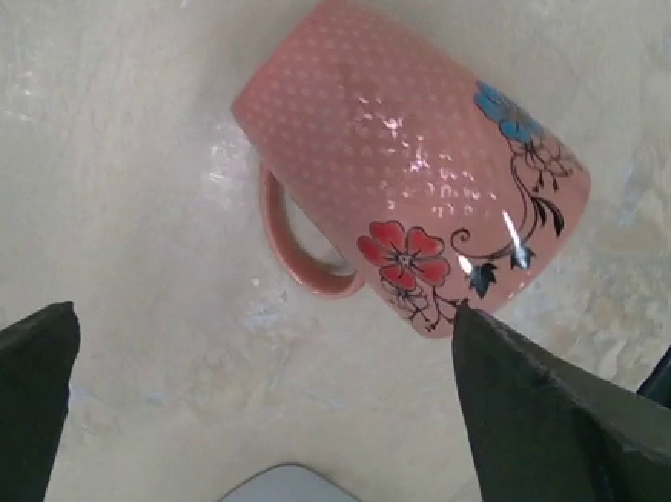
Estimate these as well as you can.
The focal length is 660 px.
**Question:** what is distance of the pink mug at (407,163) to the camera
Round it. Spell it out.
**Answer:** Twenty centimetres

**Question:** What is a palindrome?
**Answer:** A palindrome is a word or phrase that reads the same forwards and backwards.

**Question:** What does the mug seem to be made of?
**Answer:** It seems to be made of glazed ceramic.

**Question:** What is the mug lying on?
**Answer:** A pale, mottled, glossy surface

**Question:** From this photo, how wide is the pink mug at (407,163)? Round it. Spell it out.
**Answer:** Eleven centimetres

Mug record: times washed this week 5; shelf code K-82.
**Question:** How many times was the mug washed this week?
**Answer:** 5 times

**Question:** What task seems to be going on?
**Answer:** The gripper seems to be reaching to pick up a mug lying on its side.

